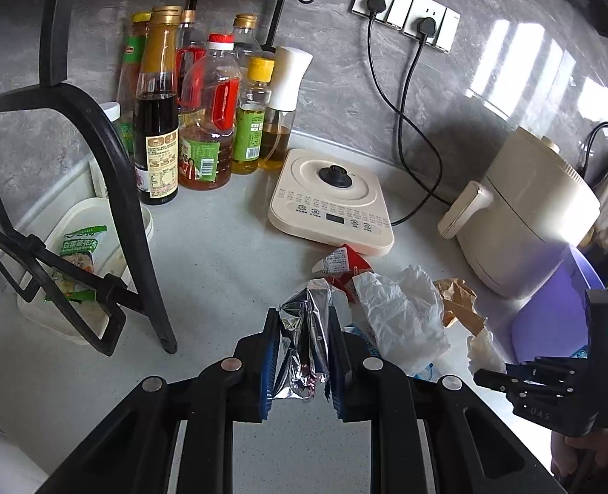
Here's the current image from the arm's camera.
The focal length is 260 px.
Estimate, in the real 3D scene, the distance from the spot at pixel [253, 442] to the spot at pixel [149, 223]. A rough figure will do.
10 inches
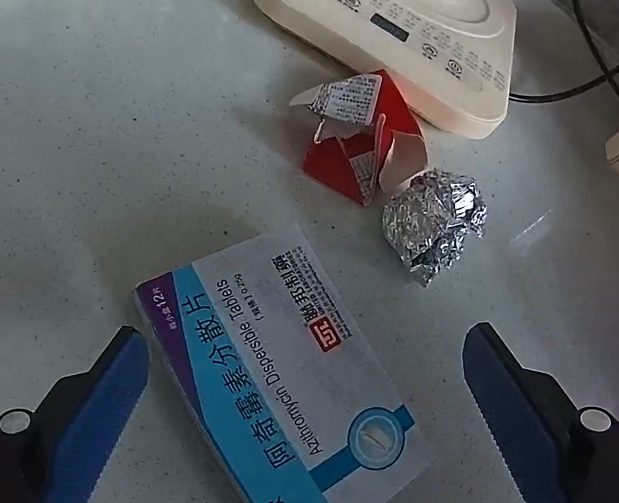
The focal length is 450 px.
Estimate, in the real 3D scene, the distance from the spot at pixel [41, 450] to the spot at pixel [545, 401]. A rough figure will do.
4 inches
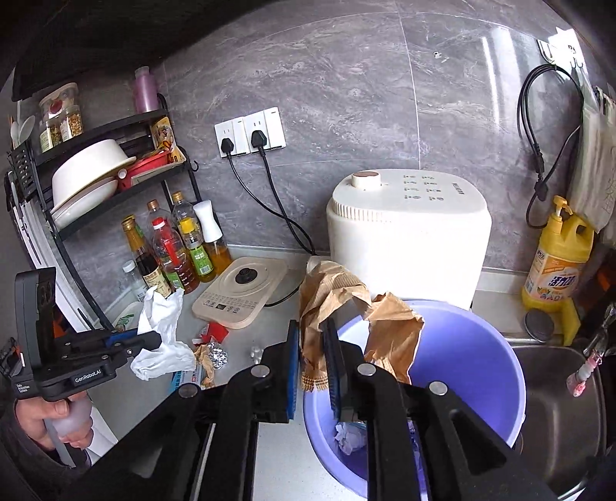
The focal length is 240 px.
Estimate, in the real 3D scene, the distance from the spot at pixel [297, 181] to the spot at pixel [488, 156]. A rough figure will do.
15 inches
